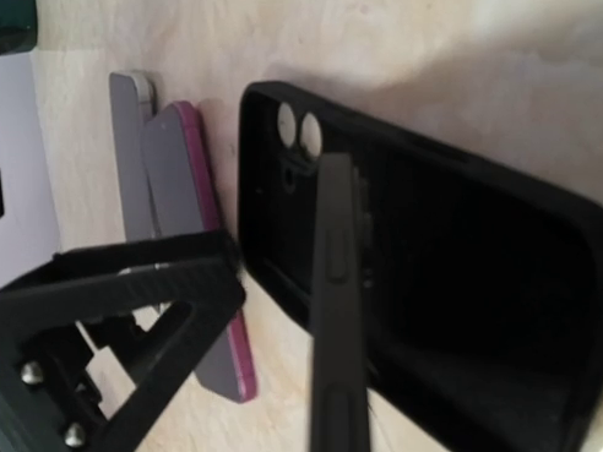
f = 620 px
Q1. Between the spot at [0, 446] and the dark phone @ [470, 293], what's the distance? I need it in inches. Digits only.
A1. 5.1

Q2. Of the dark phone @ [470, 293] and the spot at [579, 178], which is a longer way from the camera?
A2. dark phone @ [470, 293]

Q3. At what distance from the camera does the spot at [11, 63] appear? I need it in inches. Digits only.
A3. 30.6

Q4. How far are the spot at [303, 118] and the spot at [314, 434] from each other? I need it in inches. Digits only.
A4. 6.0

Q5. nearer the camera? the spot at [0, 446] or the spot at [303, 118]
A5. spot at [0, 446]

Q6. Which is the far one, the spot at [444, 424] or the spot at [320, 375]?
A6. spot at [444, 424]

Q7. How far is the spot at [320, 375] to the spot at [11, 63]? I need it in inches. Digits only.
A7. 32.8

